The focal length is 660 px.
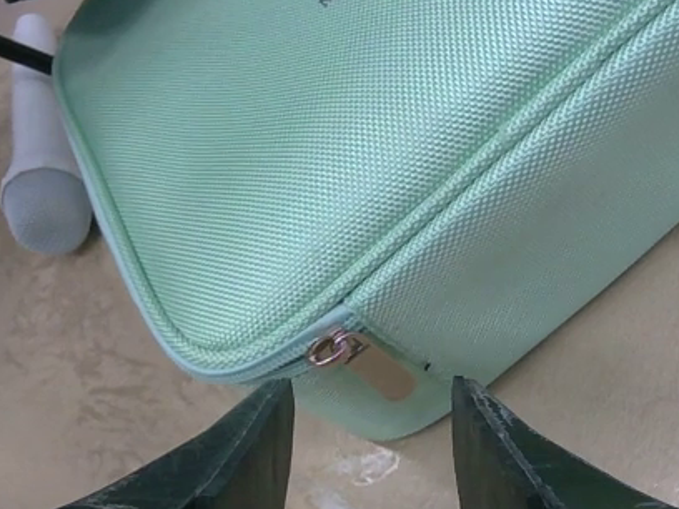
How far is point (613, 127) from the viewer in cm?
16.3

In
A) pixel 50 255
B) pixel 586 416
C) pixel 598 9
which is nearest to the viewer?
pixel 598 9

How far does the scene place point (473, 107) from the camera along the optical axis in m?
0.16

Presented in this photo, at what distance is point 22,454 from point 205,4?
0.814 ft

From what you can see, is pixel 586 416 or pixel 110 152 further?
pixel 110 152

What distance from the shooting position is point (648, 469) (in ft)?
0.63

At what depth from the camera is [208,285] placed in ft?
0.60

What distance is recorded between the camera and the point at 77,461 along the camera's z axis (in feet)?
1.05

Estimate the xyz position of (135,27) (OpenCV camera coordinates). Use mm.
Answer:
(-80, -89, 270)

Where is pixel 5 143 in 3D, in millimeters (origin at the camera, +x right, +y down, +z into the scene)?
(-244, -80, 499)

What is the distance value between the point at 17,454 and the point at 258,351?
0.817ft

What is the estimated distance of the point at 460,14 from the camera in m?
0.17

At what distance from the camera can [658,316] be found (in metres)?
0.21

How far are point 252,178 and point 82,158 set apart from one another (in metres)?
0.09

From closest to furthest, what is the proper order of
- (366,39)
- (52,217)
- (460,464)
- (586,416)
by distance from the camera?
(460,464) → (366,39) → (586,416) → (52,217)

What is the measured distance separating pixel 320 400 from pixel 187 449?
93 millimetres

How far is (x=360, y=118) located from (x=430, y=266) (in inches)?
1.70

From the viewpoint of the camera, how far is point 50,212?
1.184 ft

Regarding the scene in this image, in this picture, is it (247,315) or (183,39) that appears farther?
(183,39)

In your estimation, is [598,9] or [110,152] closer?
[598,9]

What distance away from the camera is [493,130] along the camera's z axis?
0.16 m

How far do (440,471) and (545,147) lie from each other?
0.12 metres

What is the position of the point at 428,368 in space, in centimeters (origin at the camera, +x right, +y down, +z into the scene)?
(2.6, 3.4, 19.1)
